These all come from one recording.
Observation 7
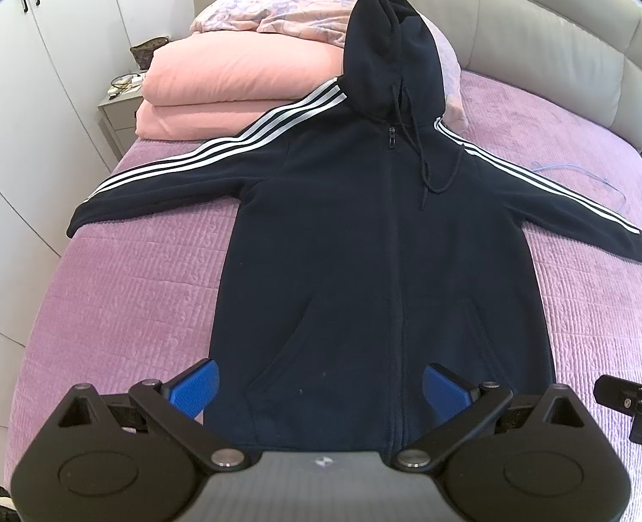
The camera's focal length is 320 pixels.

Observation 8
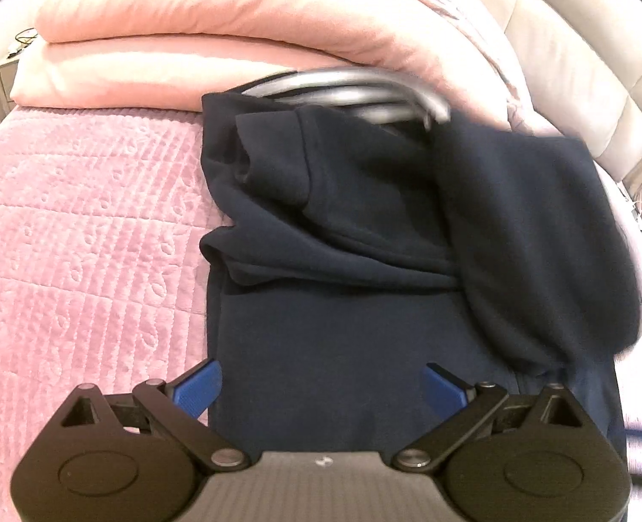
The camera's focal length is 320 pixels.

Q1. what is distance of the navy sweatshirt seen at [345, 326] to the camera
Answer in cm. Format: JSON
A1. {"value_cm": 20.2}

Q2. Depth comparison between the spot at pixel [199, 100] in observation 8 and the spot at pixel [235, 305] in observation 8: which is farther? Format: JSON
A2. {"value": "spot at pixel [199, 100] in observation 8"}

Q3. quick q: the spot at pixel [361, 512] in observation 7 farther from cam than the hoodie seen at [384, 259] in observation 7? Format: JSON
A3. {"value": false}

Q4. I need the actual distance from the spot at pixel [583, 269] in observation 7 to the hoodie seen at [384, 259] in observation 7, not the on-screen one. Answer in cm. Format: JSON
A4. {"value_cm": 41.6}

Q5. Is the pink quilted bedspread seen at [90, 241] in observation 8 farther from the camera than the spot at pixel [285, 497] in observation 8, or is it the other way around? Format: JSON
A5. {"value": "pink quilted bedspread seen at [90, 241] in observation 8"}

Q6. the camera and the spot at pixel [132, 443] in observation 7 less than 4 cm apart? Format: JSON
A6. {"value": false}

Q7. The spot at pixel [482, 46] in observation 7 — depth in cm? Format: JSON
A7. {"value_cm": 73.2}

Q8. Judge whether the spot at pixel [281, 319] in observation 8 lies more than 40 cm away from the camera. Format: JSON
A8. {"value": false}

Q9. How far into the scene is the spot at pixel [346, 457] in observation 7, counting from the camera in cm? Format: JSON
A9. {"value_cm": 5.6}

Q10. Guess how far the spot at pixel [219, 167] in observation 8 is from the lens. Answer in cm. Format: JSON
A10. {"value_cm": 22.1}

